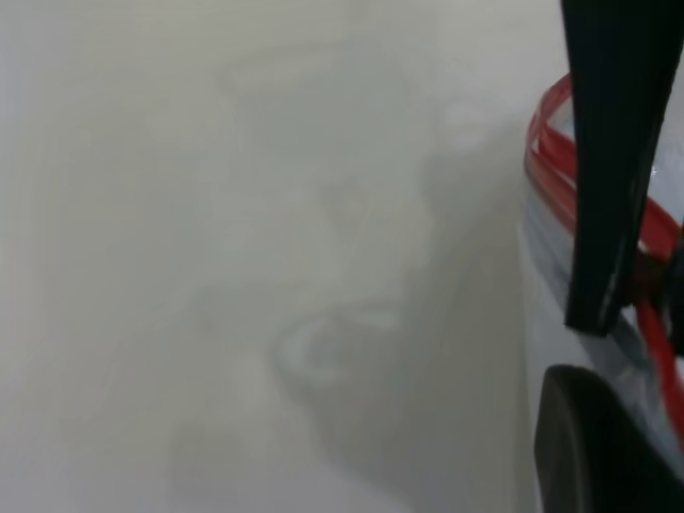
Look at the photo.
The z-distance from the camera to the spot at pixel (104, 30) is 485 millimeters.
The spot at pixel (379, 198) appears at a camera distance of 372 millimeters.
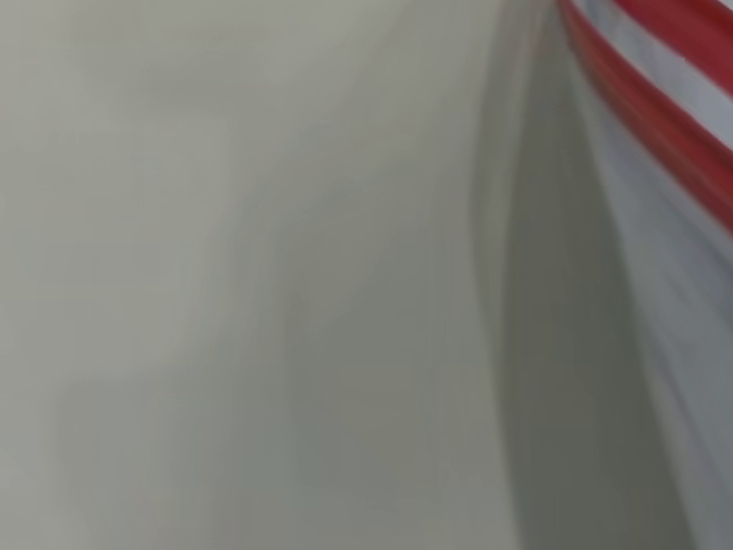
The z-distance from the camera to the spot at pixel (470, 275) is 268 millimeters.
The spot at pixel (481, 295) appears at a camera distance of 266 millimeters.
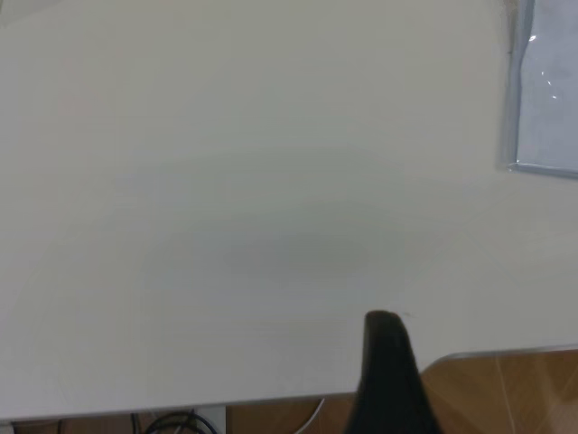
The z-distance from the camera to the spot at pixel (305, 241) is 510 millimeters.
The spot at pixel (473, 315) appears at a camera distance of 474 millimeters.
